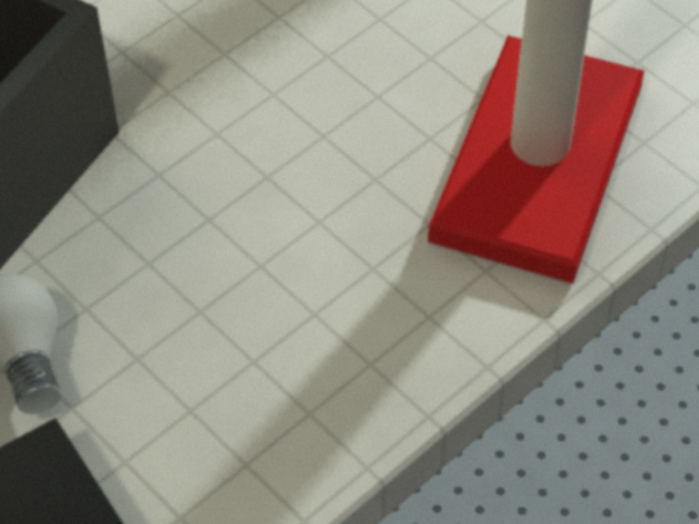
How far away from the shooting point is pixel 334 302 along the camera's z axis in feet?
2.245

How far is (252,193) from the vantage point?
2.345 ft

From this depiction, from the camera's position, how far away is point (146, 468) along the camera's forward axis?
643 mm

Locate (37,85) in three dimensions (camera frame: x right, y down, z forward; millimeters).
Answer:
(-116, -66, 658)

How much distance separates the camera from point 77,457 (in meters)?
0.615

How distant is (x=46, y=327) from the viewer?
65.0 centimetres

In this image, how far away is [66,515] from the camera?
1.975 feet

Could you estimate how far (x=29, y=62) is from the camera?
65.6 centimetres

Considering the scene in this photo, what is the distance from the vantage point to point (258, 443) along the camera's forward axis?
25.55 inches

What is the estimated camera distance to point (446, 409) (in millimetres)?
657
